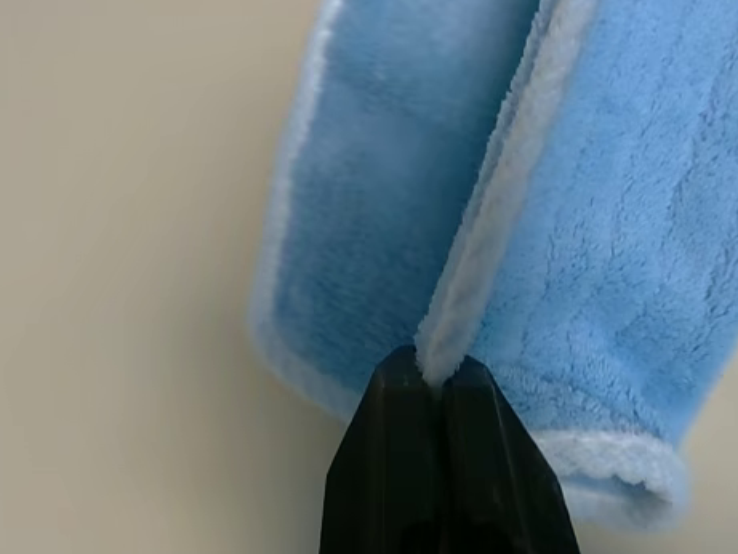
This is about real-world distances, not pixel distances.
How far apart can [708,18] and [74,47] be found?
0.601 feet

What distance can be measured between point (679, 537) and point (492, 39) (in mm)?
129

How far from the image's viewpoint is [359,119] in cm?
15.1

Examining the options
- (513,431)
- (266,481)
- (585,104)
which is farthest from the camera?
(266,481)

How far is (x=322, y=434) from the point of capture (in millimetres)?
180

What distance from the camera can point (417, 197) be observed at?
5.71 inches

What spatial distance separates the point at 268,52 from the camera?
189mm

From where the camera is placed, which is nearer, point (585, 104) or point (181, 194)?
point (585, 104)

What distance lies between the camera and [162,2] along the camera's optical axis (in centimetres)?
19.8

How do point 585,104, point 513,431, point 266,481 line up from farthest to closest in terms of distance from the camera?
point 266,481 → point 585,104 → point 513,431

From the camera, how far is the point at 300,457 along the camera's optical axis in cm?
18.1

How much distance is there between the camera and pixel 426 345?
4.28 inches

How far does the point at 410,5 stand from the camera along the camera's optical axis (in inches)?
5.82

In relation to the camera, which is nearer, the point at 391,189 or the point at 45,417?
the point at 391,189

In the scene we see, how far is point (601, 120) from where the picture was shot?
0.136m

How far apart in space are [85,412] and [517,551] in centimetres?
16.9

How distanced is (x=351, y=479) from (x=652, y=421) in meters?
0.084

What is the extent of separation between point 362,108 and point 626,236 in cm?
6.7

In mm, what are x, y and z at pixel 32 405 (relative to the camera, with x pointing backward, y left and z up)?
(-204, 111, -42)

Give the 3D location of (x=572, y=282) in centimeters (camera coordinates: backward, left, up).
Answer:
(-13.5, -4.4, -0.1)

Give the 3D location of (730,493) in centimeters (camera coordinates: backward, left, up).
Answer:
(-15.4, -9.0, -5.4)

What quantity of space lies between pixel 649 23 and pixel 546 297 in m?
0.063

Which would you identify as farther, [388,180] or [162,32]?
[162,32]
